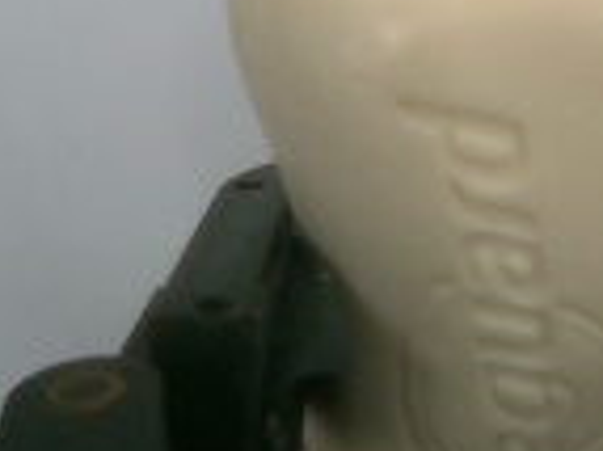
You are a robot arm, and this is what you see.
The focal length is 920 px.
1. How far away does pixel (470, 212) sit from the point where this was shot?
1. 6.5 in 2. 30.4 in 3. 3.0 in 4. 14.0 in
3
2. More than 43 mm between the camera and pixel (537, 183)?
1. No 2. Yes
2
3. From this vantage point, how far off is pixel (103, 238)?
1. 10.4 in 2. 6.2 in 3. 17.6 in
2
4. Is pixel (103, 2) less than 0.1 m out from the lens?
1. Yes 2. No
2
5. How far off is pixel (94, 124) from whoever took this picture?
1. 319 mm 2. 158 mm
2
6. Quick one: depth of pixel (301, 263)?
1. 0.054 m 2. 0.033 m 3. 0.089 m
3
